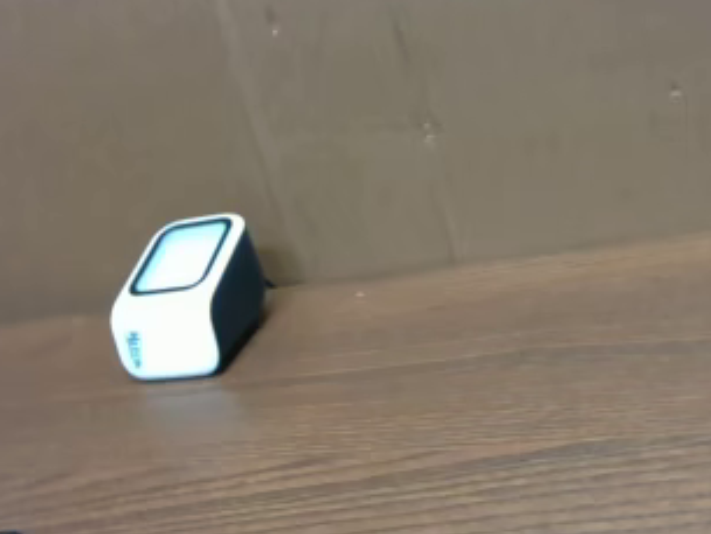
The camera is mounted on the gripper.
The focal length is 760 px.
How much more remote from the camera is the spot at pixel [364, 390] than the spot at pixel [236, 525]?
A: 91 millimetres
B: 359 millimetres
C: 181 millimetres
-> A
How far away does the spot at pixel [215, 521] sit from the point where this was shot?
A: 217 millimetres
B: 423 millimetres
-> B
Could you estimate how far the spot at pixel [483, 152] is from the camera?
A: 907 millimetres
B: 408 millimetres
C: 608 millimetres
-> C
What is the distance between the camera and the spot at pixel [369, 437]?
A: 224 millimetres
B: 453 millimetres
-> B
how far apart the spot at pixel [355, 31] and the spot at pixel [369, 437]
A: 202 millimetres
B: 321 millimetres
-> B
